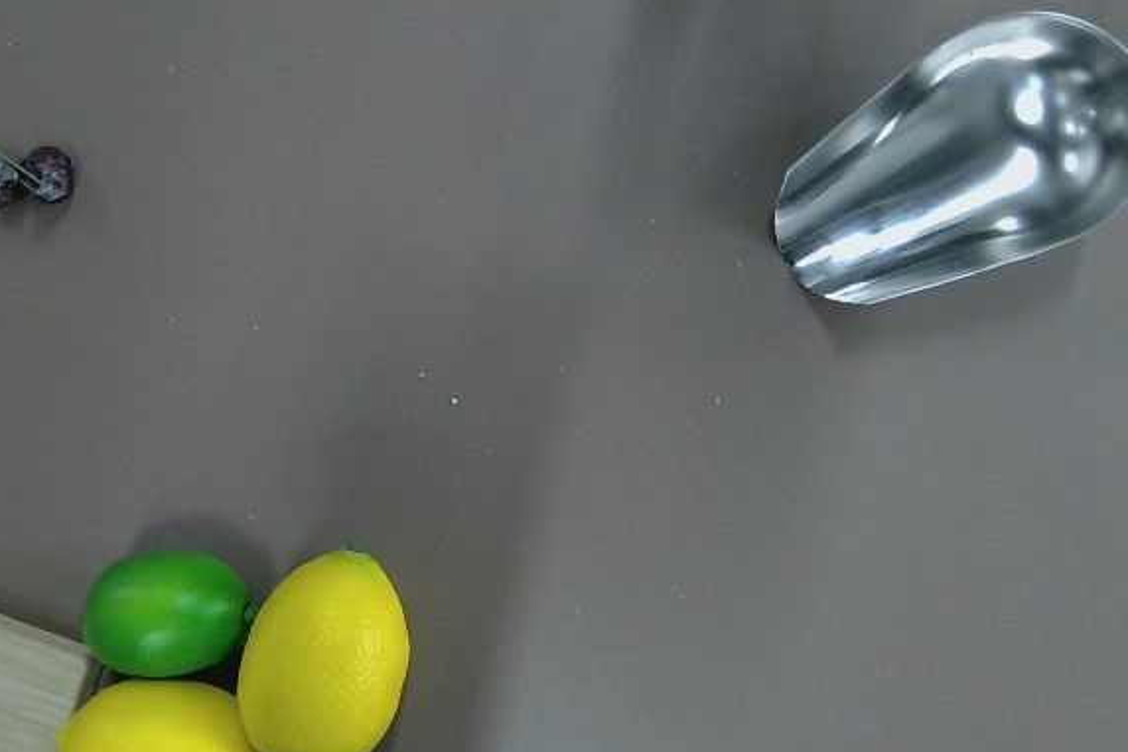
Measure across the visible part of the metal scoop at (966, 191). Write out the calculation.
Physical size ~ 9.4 cm
Edge pixels: (922, 58), (991, 266)
Apparent size = sqrt((991 - 922)**2 + (266 - 58)**2) = 219 px
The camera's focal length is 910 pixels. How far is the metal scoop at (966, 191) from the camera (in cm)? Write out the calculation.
Distance from the camera = focal length * physical size / apparent size = 910 * 9.4 / 219 = 39.1 cm
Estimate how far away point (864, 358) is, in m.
0.41
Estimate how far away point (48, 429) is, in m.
0.43
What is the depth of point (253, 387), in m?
0.43
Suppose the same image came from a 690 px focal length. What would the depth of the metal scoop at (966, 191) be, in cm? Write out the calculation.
Distance from the camera = focal length * physical size / apparent size = 690 * 9.4 / 219 = 29.6 cm
